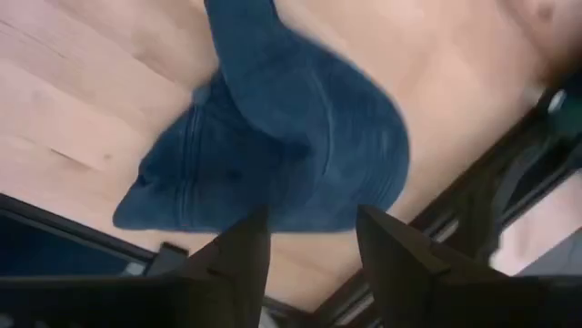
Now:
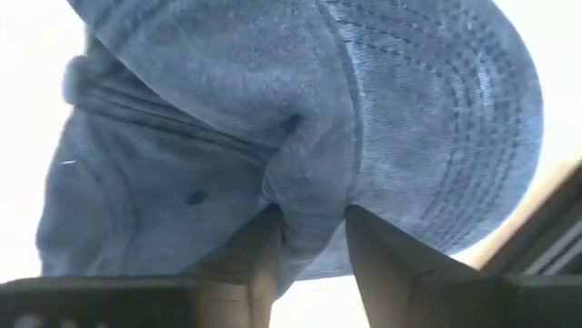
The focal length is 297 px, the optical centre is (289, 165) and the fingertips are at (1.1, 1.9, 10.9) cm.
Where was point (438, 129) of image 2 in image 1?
[362, 159]
